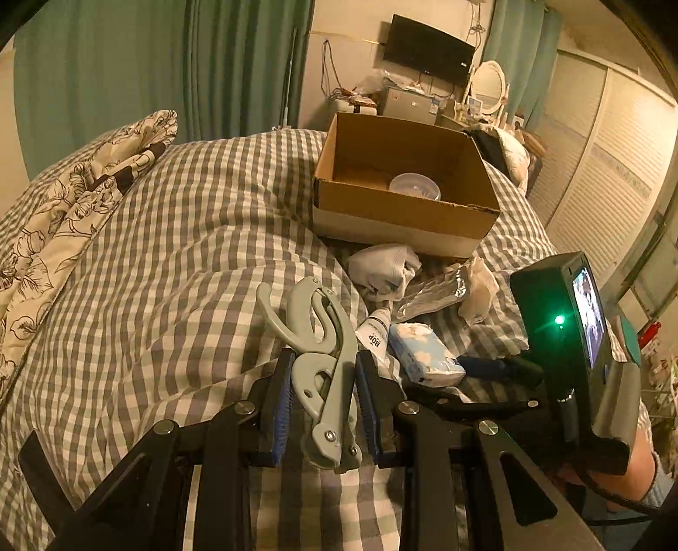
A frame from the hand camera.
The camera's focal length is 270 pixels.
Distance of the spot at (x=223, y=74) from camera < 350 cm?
Yep.

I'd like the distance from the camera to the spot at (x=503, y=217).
Approximately 39.0 cm.

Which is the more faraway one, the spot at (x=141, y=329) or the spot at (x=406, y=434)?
The spot at (x=141, y=329).

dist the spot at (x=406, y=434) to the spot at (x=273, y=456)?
Approximately 3.9 cm.

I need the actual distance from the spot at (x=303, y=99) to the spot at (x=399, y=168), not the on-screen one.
Approximately 181.5 cm.

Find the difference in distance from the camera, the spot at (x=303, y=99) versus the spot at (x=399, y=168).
Approximately 132.6 cm.

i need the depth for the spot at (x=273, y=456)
Approximately 5.8 cm.

